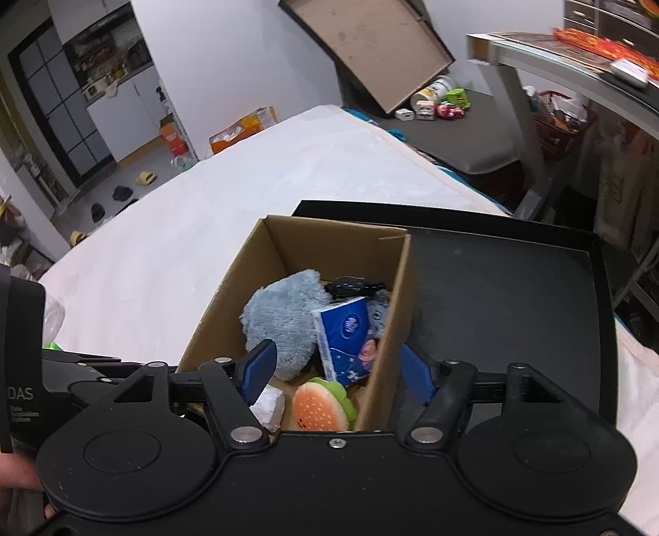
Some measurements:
how wide the blue tissue pack is? Answer in cm.
4.3 cm
The blue tissue pack: how long? Answer in cm.
7.1 cm
Checking: how far is the small cardboard box at (282,246) from my camera right now? Answer in cm.
33.8 cm
If you stretched a string from the blue tissue pack at (342,326) straight to the small cardboard box at (282,246), how long would it be? Answer in cm.
13.0 cm
